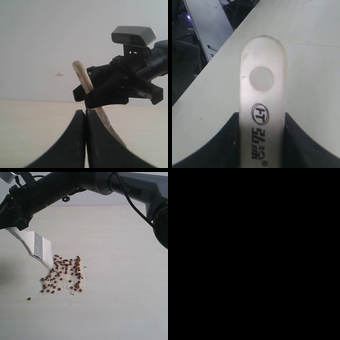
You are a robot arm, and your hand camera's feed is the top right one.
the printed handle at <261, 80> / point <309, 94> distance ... 36 cm
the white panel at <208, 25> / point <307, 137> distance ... 126 cm
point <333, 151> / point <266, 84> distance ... 29 cm
